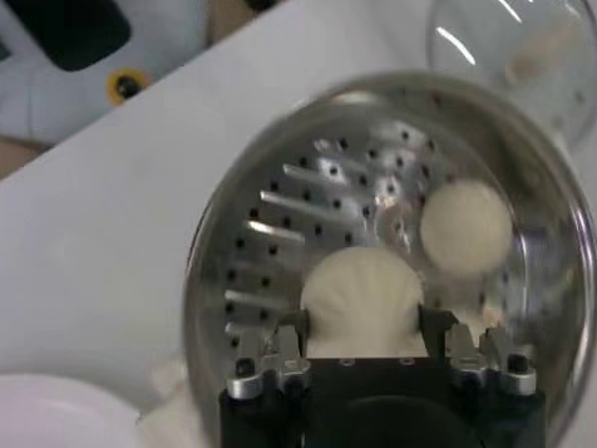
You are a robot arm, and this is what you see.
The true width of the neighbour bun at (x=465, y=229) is 2.9 in.
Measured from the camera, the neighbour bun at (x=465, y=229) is 12.7 in away.
